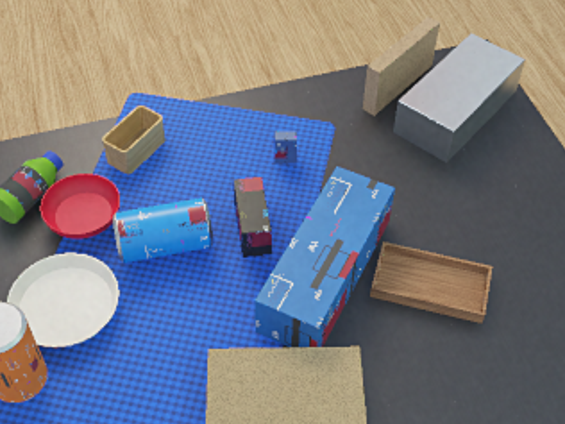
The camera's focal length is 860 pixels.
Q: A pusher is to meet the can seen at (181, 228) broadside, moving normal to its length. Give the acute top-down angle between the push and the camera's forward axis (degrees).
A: 13°
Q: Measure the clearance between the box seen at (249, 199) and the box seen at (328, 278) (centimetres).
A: 3.6 cm
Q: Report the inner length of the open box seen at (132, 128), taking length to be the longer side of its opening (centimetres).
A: 8.1 cm
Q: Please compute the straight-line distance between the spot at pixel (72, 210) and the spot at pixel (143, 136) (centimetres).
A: 14.3 cm
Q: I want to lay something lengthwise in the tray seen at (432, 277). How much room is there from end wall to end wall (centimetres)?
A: 13.6 cm
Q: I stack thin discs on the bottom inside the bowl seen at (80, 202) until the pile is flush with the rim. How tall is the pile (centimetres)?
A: 2.4 cm
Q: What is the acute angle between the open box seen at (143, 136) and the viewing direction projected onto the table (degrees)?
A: 33°
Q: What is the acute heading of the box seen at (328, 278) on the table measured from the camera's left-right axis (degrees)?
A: 64°
